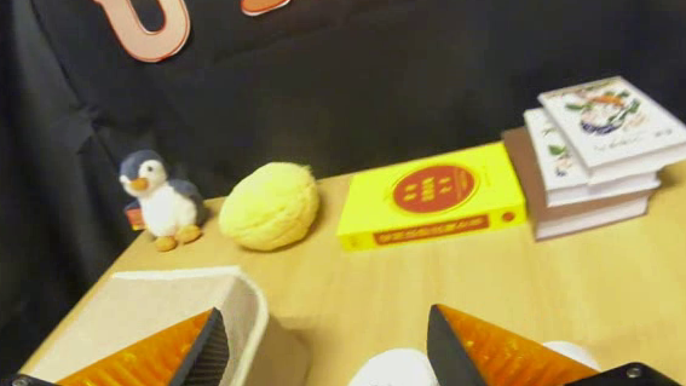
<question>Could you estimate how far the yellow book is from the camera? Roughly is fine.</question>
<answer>The depth is 52 cm.</answer>
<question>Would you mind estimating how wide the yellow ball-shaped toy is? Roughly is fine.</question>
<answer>Around 15 cm across.</answer>
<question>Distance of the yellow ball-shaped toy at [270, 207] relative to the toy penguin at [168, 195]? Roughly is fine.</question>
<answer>Best guess: 27 cm.</answer>
